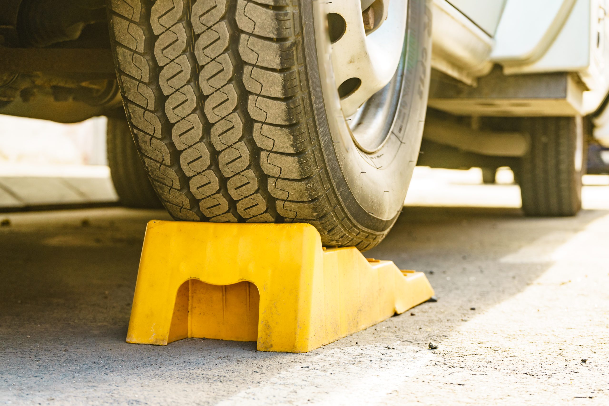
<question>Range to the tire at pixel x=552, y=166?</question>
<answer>Approximately 13.1 ft.</answer>
